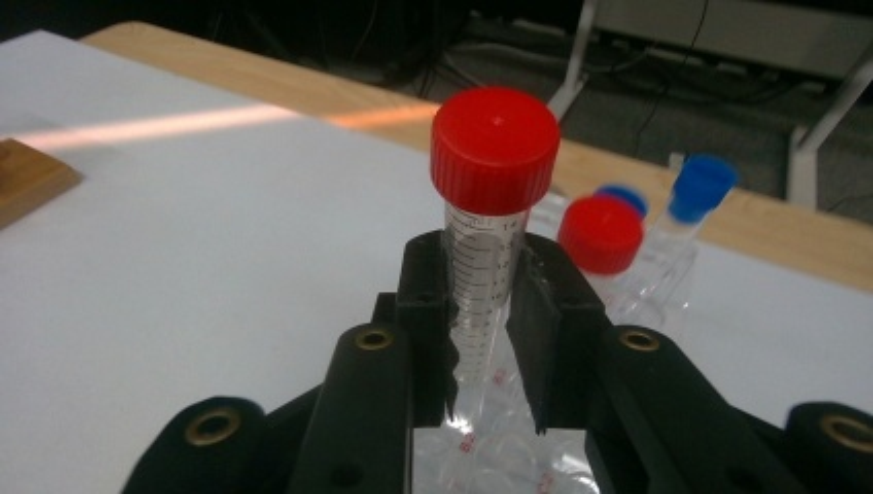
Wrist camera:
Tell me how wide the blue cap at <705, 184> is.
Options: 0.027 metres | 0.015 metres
0.015 metres
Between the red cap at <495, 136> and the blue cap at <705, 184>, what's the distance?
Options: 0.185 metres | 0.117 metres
0.117 metres
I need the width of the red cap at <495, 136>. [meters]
0.015 metres
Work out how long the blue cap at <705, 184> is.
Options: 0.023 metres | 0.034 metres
0.023 metres
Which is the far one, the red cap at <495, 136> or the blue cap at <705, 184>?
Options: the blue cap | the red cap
the blue cap
